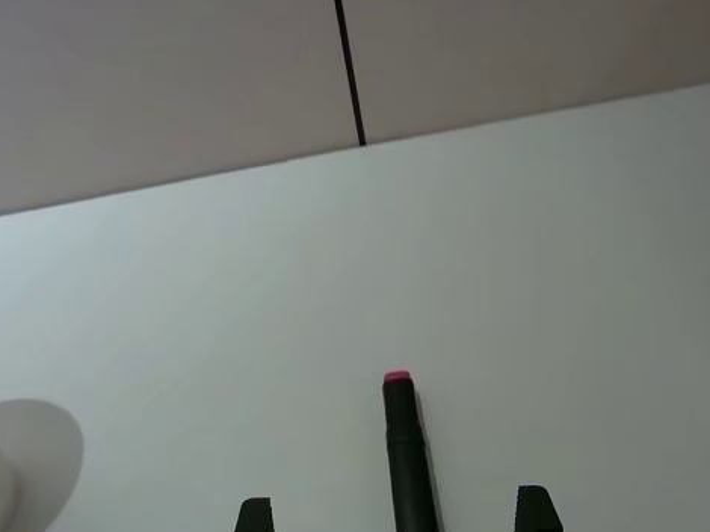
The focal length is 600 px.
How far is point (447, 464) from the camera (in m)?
0.246
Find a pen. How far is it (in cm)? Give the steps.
Location: (405, 426)
Edge pixels: (394, 505), (437, 499)
Apparent size = √((437 - 394)² + (505 - 499)²) = 43 px
Physical size ≈ 1.6 cm
Distance from the camera = focal length · physical size / apparent size = 600 · 1.6 / 43 = 22.3 cm
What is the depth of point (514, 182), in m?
0.361
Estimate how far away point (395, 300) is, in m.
0.310
